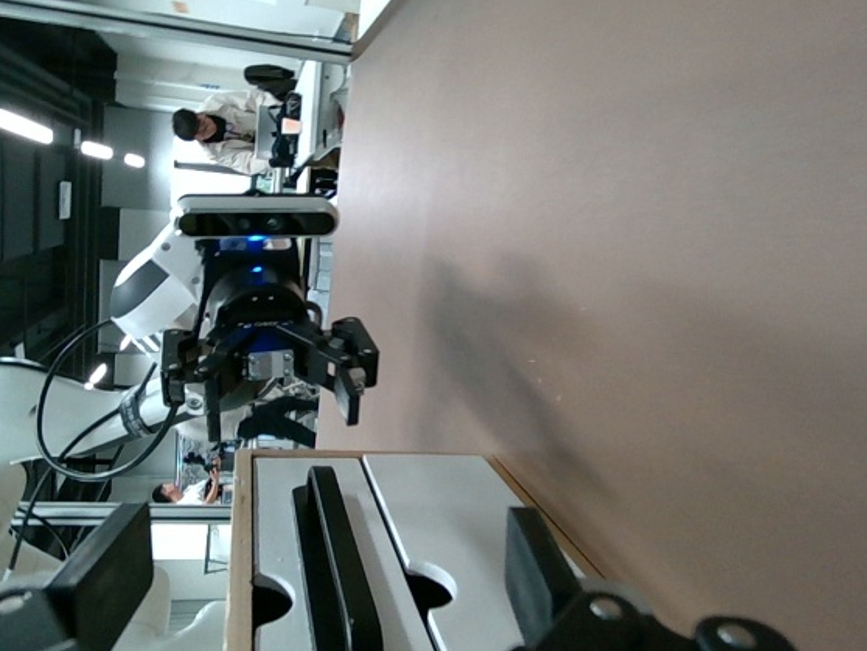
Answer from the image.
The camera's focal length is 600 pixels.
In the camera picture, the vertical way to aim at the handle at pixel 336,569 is down.
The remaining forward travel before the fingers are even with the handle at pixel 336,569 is 3in.
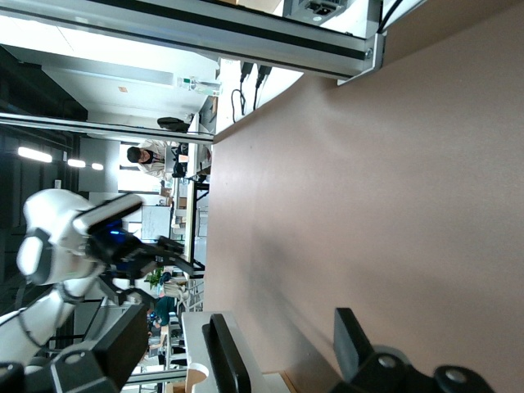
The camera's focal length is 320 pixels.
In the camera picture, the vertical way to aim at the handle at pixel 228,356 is down.
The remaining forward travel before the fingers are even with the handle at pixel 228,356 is 6in.
